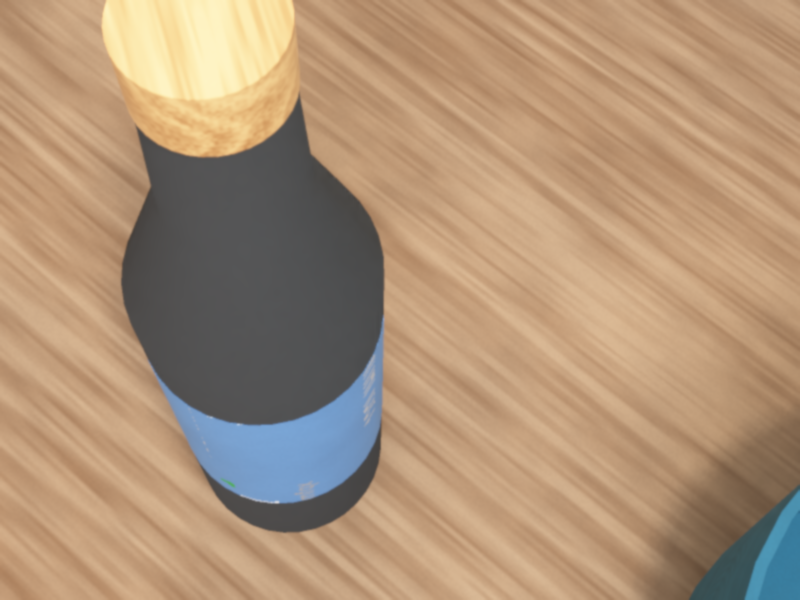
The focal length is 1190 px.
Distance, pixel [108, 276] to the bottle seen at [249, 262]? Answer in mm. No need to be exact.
204 millimetres
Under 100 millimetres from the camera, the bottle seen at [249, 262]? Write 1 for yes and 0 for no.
0
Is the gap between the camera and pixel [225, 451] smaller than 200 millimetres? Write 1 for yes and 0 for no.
0
